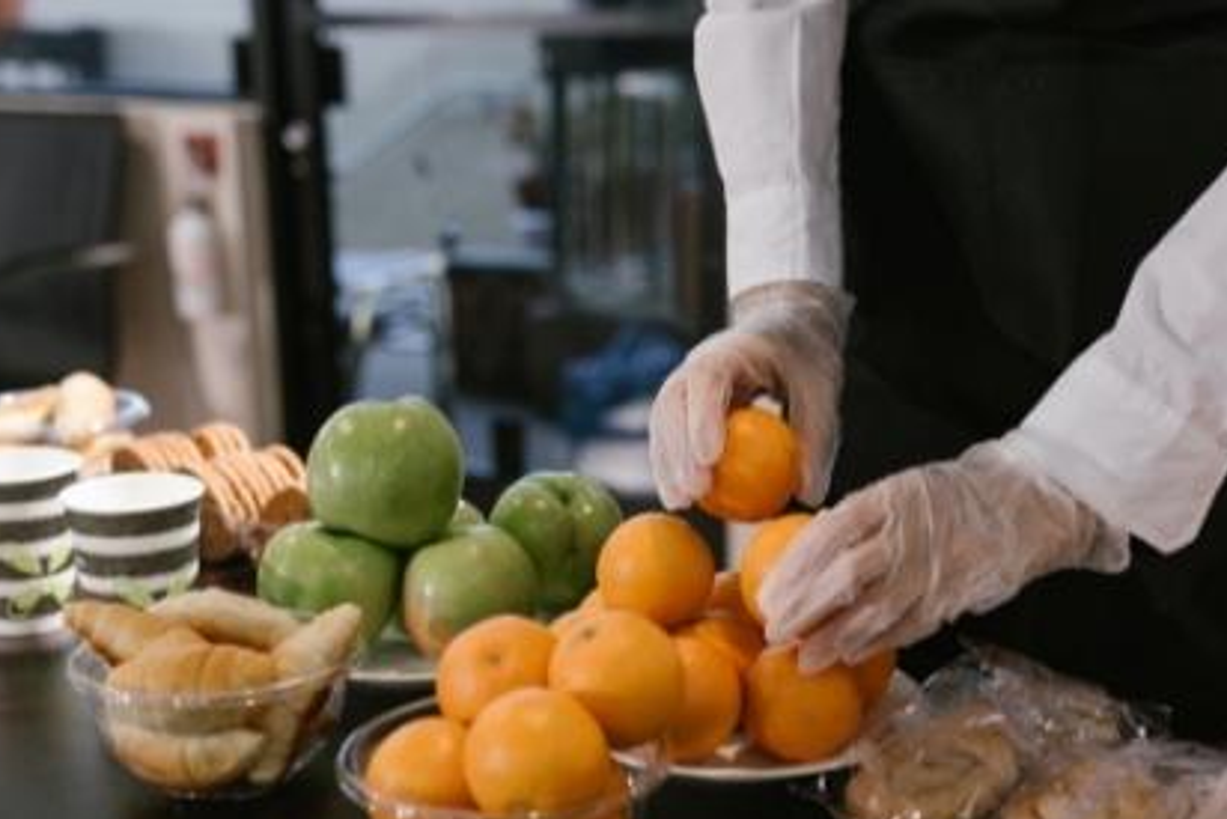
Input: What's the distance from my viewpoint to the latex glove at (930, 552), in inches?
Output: 64.7
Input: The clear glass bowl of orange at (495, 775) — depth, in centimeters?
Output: 145.2
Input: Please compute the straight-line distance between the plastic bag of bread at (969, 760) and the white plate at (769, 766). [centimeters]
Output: 12.3
